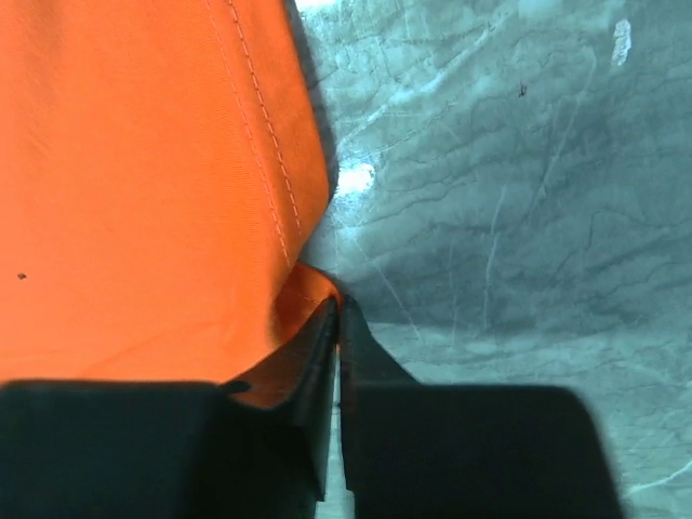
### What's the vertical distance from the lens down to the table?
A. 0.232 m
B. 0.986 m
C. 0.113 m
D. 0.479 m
C.

